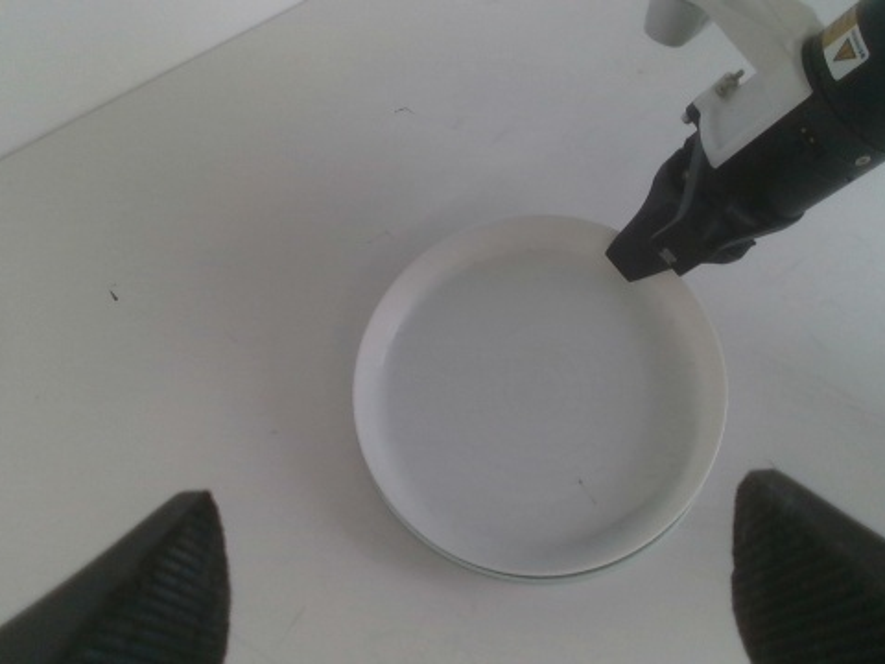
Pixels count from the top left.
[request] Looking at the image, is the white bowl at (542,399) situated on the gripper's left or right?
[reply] right
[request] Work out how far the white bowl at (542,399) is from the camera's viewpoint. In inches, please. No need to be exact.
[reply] 19 inches
